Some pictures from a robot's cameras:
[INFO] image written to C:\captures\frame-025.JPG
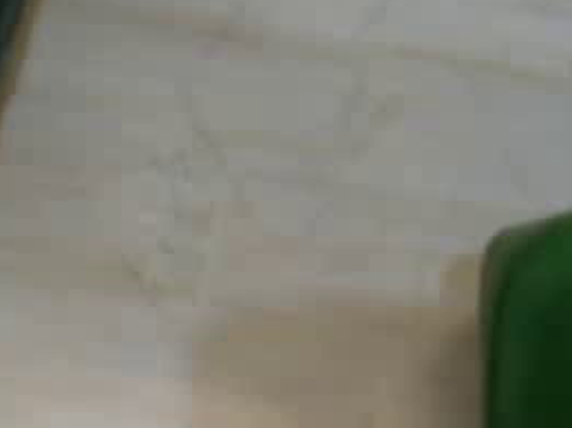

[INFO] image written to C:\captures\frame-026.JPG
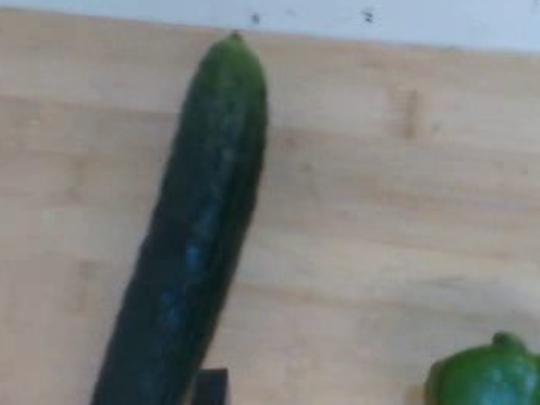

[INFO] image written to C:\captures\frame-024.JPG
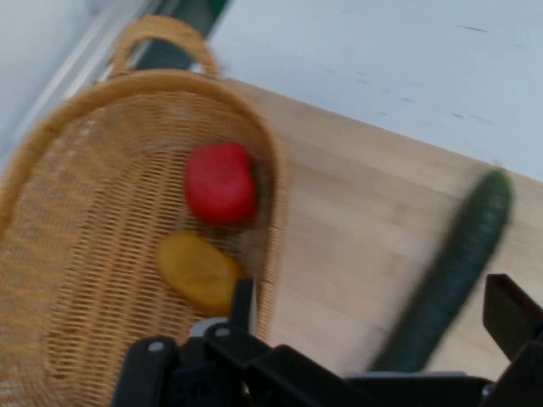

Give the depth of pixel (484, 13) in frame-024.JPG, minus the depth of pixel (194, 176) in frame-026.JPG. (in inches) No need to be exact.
9 inches
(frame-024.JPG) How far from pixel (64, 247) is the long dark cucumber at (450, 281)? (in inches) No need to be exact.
14 inches
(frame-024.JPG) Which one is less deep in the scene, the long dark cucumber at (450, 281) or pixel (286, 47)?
the long dark cucumber at (450, 281)
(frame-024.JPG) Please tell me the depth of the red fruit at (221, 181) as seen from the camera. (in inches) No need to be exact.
17 inches
